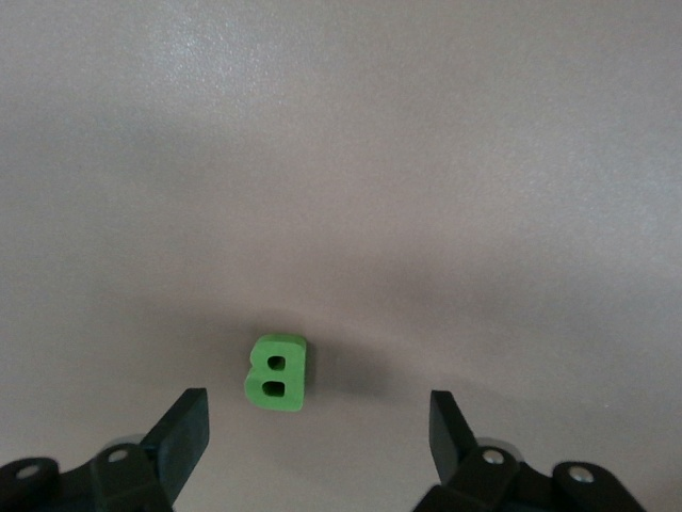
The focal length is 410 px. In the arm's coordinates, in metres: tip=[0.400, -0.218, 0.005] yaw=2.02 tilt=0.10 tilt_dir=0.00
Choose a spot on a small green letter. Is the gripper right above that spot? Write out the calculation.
Small green letter: at (275, 379)
Going straight down, the gripper lands at: (322, 396)
Offset right in the image ~ -0.018 m
Offset up in the image ~ 0.013 m
Image right, in the arm's axes = (cos(yaw), sin(yaw)) = (cos(2.02), sin(2.02)) = (-0.434, 0.901)
Image up, in the arm's axes = (-sin(yaw), cos(yaw)) = (-0.901, -0.434)
Move = offset right * image right + offset up * image up = -0.018 * (-0.434, 0.901) + 0.013 * (-0.901, -0.434) = (-0.004, -0.022) m
Target = tip + move = (0.400, -0.218) + (-0.004, -0.022) = (0.396, -0.240) m
Length of the move = sqrt((-0.004)**2 + (-0.022)**2) = 0.022 m
Lined up (within 0.02 m)? 0.022 >= 0.02, so no
